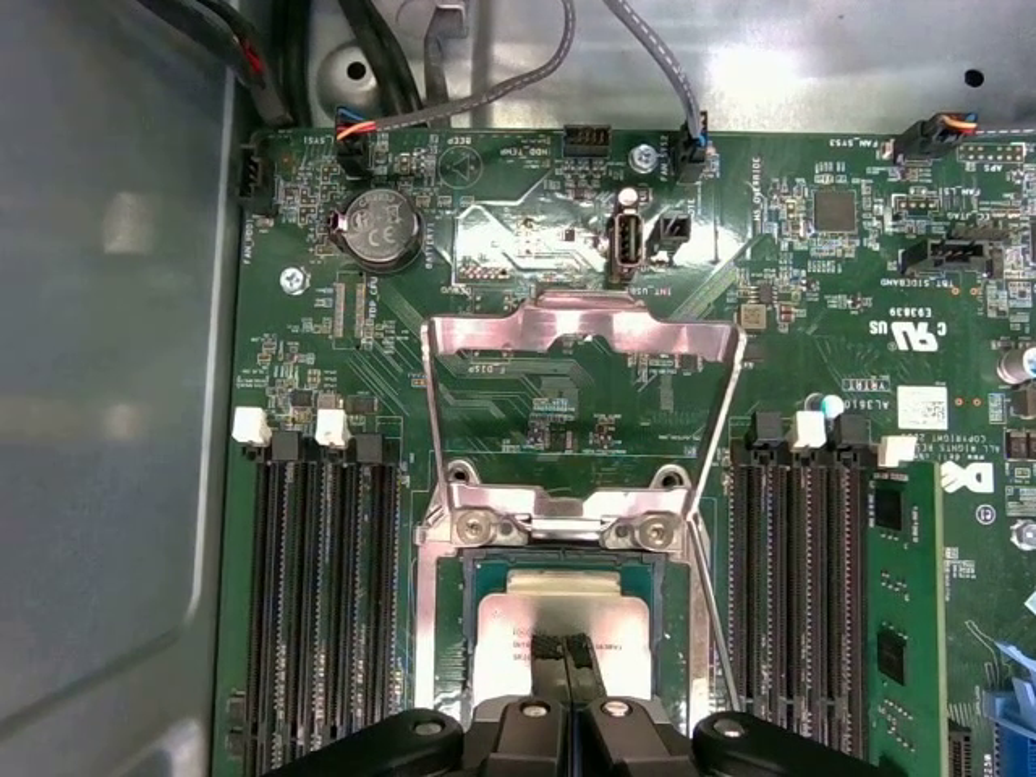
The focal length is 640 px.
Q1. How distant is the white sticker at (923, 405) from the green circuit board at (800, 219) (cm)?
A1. Around 5.9 centimeters.

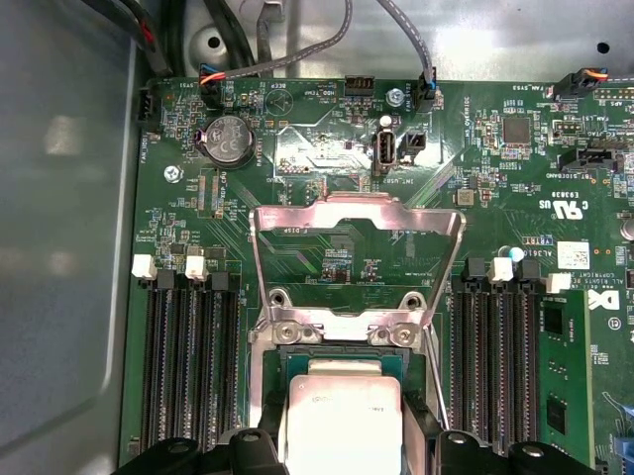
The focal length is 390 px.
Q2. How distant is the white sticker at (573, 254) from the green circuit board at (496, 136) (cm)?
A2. Around 5.9 centimeters.

